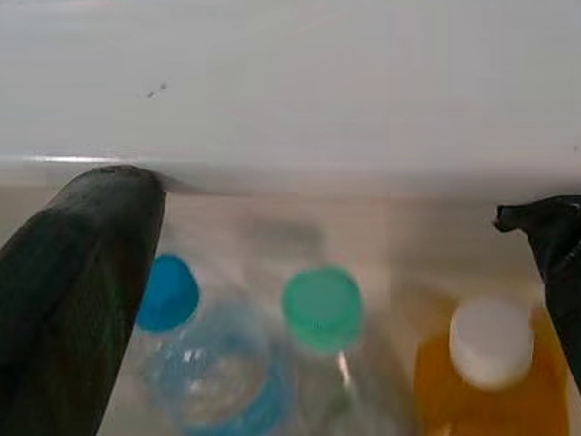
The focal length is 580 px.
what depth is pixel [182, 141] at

102 millimetres.

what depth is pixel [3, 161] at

108 millimetres.

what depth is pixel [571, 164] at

84 millimetres.

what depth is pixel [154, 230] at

93 millimetres.

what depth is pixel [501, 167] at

86 millimetres.

